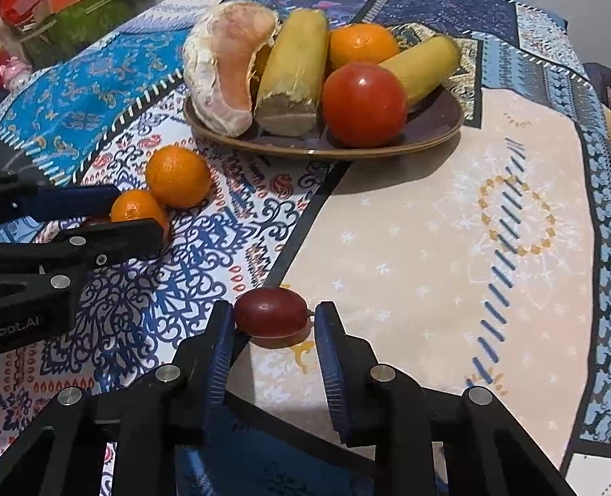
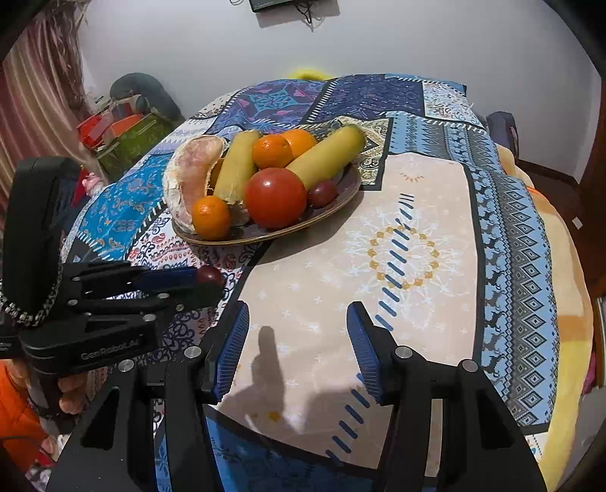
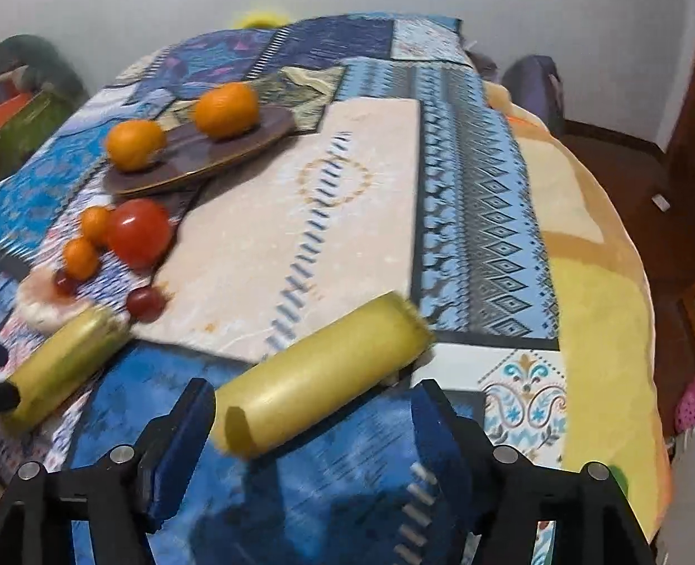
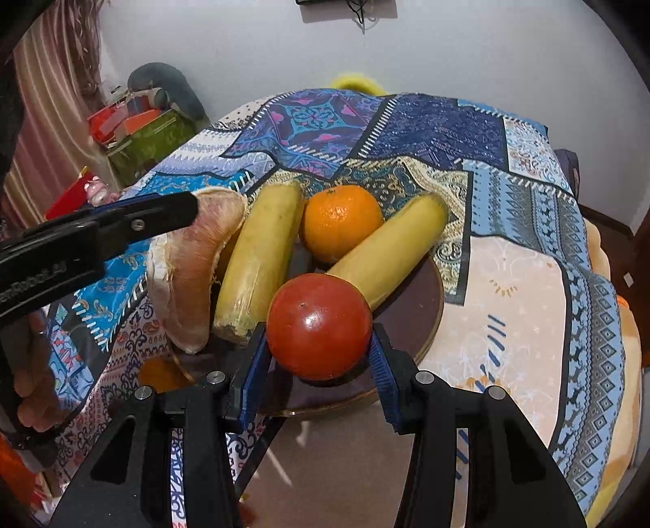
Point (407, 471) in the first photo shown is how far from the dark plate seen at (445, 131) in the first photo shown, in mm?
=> 164
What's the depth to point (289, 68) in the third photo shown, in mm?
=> 394
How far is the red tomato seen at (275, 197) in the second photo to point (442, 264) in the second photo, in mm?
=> 128
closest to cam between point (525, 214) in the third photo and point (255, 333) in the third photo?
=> point (255, 333) in the third photo
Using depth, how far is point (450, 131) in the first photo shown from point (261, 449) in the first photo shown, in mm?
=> 177
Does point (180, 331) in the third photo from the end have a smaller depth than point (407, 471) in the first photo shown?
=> No
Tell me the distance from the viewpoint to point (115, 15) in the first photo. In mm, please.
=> 1009
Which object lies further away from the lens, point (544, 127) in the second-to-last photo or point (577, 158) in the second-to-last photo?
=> point (577, 158) in the second-to-last photo
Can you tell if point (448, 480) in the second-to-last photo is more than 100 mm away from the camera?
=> No
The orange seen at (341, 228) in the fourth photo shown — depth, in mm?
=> 164
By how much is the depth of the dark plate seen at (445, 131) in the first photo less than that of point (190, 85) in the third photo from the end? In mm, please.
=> 912
